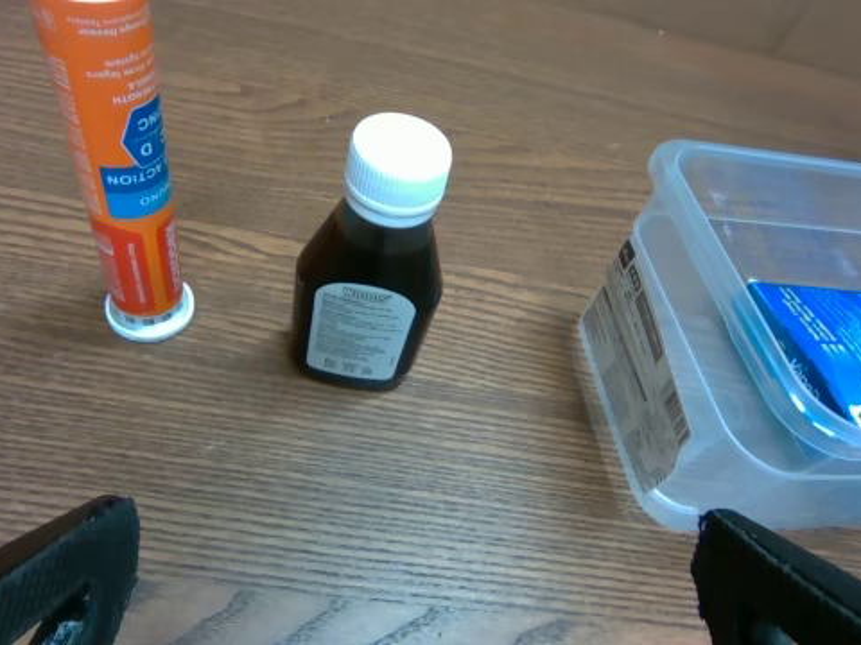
- Because of the orange tube, which side of the frame is the risky lane, left or right?
(a) right
(b) left
- (b)
- Where would the orange tube land, bottom or top, once the image is given a quarter-turn counterclockwise?
(a) bottom
(b) top
- (a)
- If the picture were mirrored top-to-bottom, would the white cap at (x=399, y=163) then sit nearer the top edge than the orange tube?
(a) no
(b) yes
- (b)
- Scrolling through this picture from its lower end, which of the white cap at (x=399, y=163) or the orange tube do you come across first?
(a) the orange tube
(b) the white cap
- (b)
